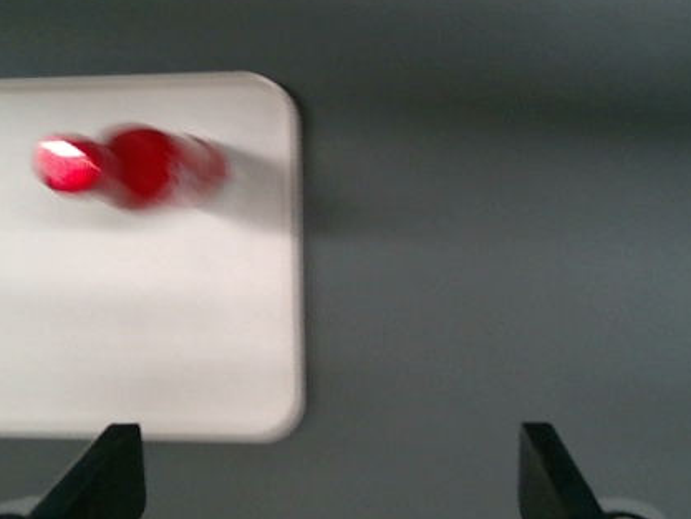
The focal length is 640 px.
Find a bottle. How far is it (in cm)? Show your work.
Pixel: (141, 166)
Edge pixels: (130, 126), (130, 208)
Span in the image = 208 - 126 = 82 px
Actual span ≈ 4.5 cm
Depth = focal length * actual span / span in the image = 640 * 4.5 / 82 = 35.1 cm
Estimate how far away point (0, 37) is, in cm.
47.3
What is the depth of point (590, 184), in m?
0.460
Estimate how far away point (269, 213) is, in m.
0.471
